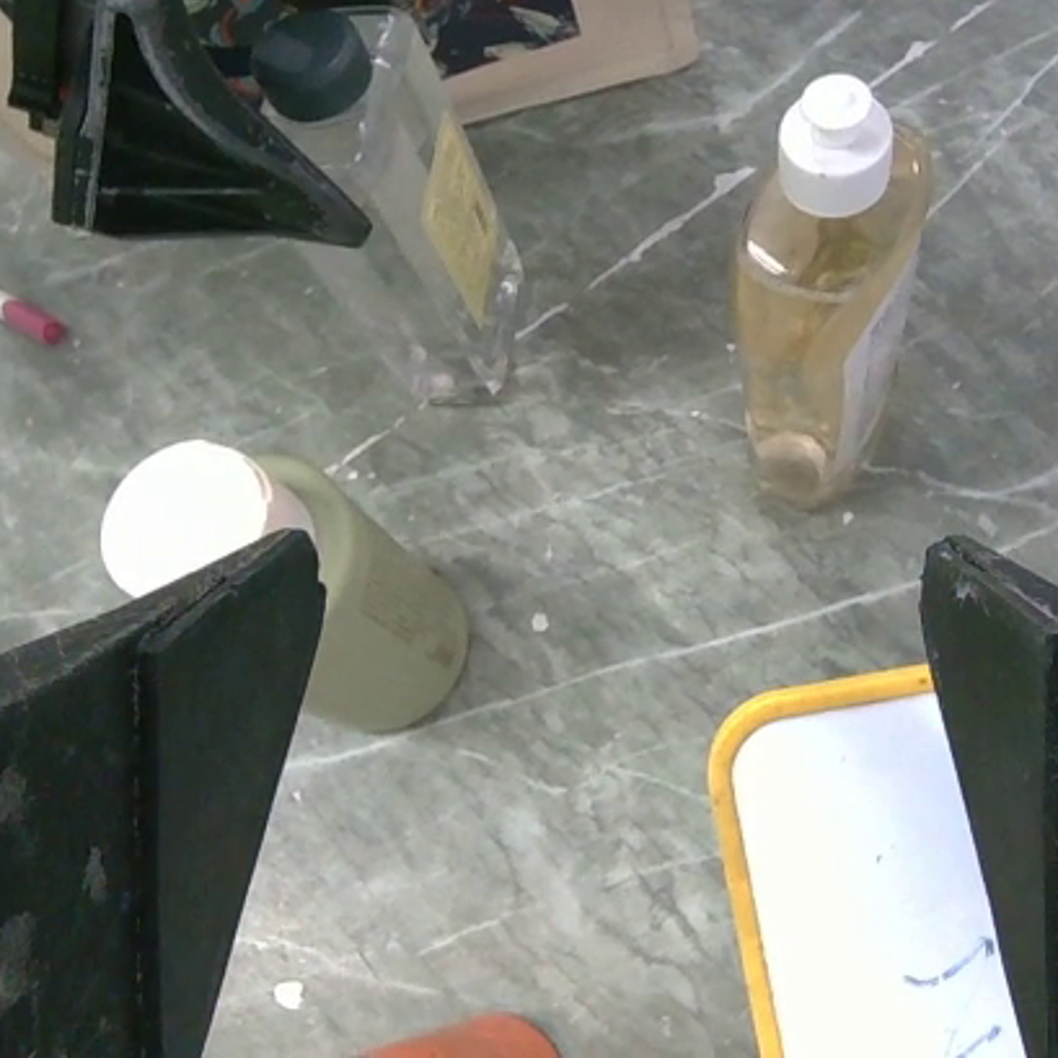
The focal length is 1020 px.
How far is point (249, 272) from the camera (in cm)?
50.7
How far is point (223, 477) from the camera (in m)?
0.28
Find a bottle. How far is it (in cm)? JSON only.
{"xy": [831, 231], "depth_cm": 28.2}
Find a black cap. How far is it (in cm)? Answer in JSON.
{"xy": [309, 60], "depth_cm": 31.0}
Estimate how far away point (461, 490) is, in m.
0.44
